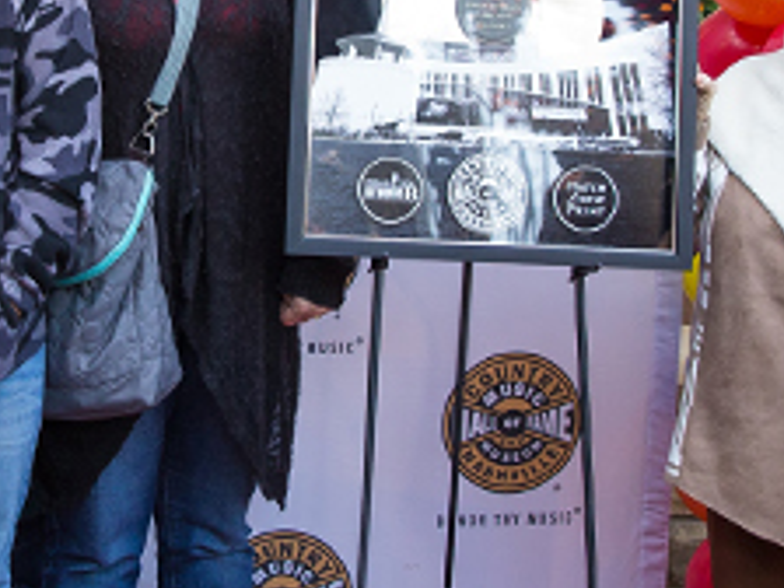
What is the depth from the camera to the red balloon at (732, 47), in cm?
273.9
